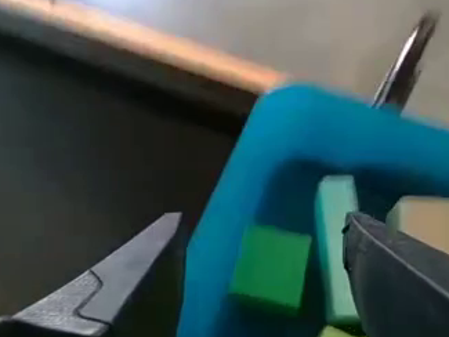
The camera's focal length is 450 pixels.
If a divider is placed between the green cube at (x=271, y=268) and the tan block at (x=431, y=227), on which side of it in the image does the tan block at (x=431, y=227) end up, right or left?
right

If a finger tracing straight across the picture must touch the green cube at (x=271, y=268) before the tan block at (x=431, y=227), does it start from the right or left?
left

